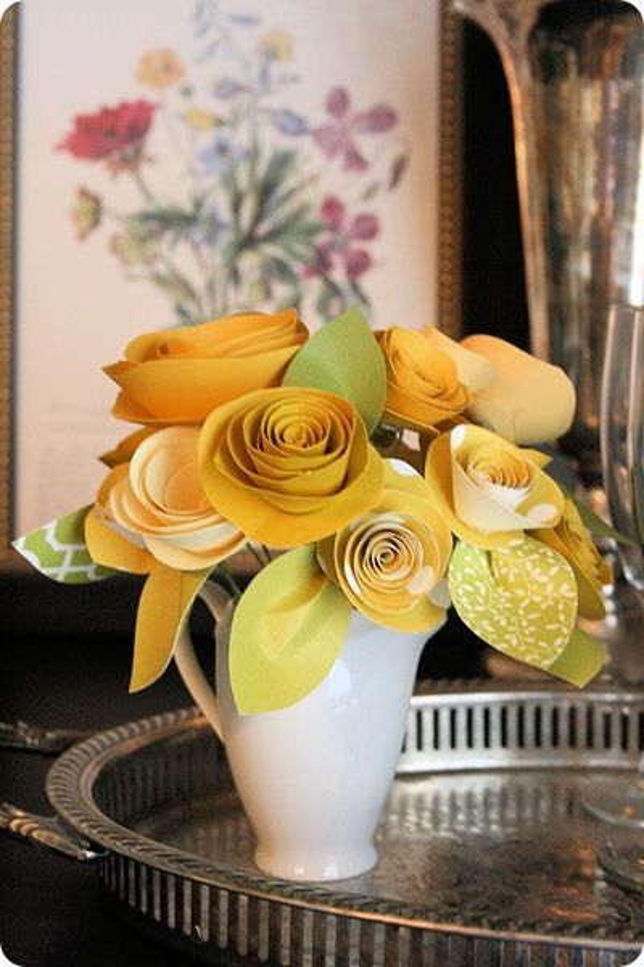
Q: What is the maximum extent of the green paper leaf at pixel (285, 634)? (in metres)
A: Roughly 0.067 metres at its longest.
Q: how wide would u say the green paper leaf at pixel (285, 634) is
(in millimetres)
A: Something like 42 millimetres.
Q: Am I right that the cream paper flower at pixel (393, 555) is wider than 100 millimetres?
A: No.
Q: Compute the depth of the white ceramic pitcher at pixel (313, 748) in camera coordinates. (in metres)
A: Somewhere near 0.989 metres.
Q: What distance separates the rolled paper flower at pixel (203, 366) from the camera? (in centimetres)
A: The camera is 96.2 centimetres from the rolled paper flower at pixel (203, 366).
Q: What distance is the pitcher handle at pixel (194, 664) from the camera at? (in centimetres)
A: The camera is 103.5 centimetres from the pitcher handle at pixel (194, 664).
